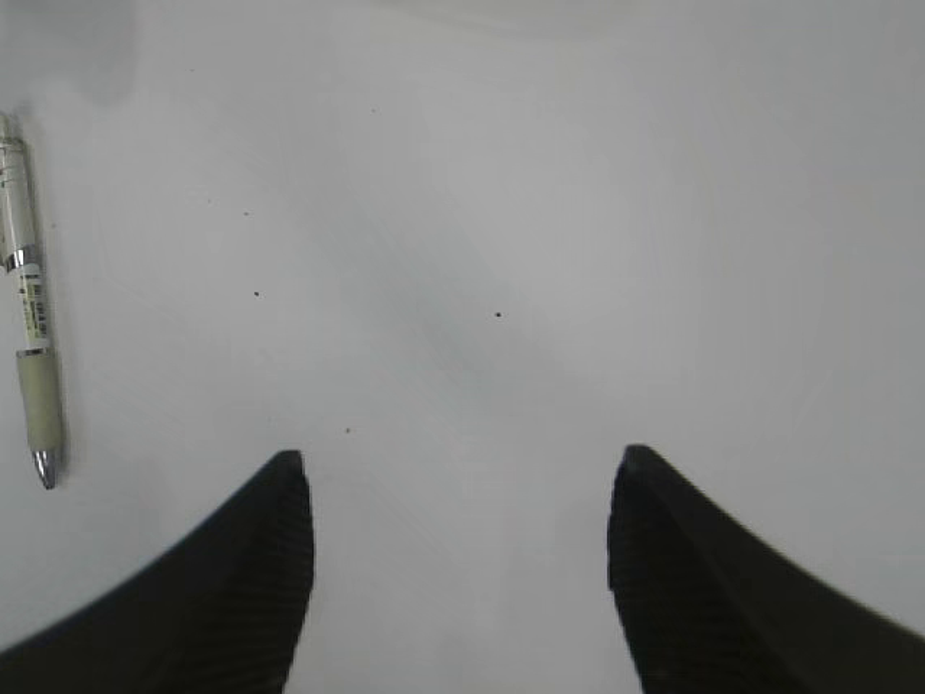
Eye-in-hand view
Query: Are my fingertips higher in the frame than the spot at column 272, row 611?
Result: Yes.
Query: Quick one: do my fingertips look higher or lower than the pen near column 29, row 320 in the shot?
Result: In the shot, the fingertips appear lower than the pen near column 29, row 320.
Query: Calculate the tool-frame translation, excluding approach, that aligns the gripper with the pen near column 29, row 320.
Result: You'd move 16.5 cm to the left and 4.3 cm down.
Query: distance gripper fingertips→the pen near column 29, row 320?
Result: My estimate: 23.4 cm.
